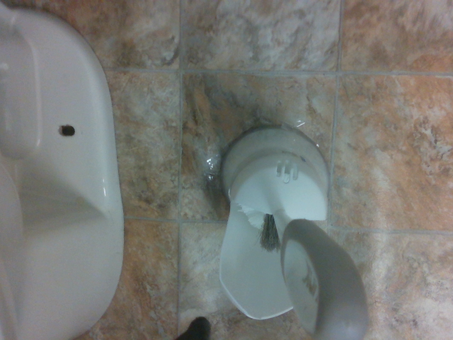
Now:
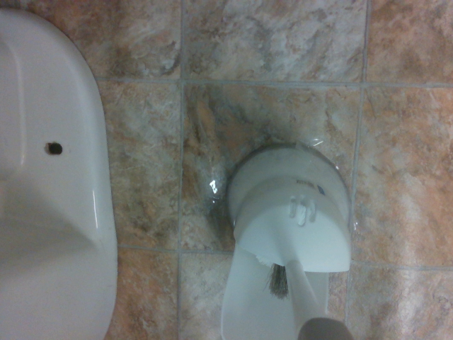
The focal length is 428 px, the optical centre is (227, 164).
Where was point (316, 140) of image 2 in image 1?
[299, 122]
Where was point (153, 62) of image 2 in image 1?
[155, 54]
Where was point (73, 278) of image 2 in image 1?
[86, 243]
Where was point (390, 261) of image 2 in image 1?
[363, 226]
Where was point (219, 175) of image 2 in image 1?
[215, 153]
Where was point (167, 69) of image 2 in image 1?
[167, 60]
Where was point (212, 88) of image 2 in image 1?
[208, 76]
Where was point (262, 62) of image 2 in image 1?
[251, 54]
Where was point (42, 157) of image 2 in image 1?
[56, 138]
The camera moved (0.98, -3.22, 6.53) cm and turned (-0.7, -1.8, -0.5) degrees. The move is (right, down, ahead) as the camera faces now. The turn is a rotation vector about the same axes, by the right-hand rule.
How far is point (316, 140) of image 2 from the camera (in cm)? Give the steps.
In image 1: (299, 122)
Lens distortion: small
Corrected for the turn = (299, 122) rotated by (0.7, 1.8, 0.5) degrees = (313, 117)
Shift in y = 117 − 140 = -23 px
Pixels from centre = 117 − 164 = -47 px
Depth = (focal length × move down − pixels from centre × move ahead) ÷ shift = (428 × (-3.22) − (-47) × 6.53) ÷ (-23) = (-1378.16 − (-306.91)) ÷ (-23) = -1071.25 ÷ (-23) = 46.6 cm
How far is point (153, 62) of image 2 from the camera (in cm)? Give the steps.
In image 1: (155, 54)
Lens distortion: small
Corrected for the turn = (155, 54) rotated by (0.7, 1.8, 0.5) degrees = (170, 48)
Shift in x = 170 − 153 = 17 px
Pixels from centre = 170 − 227 = -57 px
Depth = (focal length × move right − pixels from centre × move ahead) ÷ shift = (428 × 0.98 − (-57) × 6.53) ÷ 17 = (419.44 − (-372.21)) ÷ 17 = 791.65 ÷ 17 = 46.6 cm
